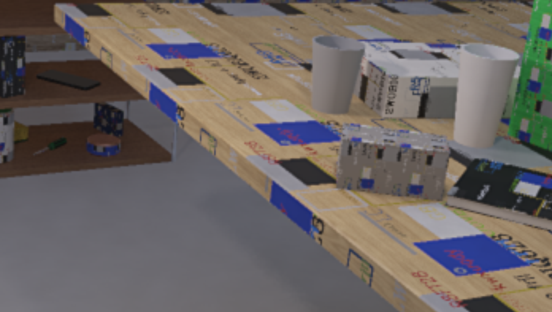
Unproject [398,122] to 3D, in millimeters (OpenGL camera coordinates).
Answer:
(155, 42, -1442)

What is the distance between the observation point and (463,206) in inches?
46.77

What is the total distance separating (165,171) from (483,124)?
165.7 centimetres

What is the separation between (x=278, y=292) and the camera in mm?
2370

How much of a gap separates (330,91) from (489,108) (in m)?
0.199

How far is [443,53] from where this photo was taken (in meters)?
1.570

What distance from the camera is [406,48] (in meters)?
1.572

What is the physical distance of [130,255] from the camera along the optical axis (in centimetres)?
245.7

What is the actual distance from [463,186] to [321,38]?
0.331 meters

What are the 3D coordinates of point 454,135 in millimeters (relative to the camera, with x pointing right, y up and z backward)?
(219, 25, -1401)

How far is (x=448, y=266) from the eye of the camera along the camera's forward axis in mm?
1050

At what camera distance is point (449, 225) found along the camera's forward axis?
1144mm

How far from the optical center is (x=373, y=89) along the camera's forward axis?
4.841ft
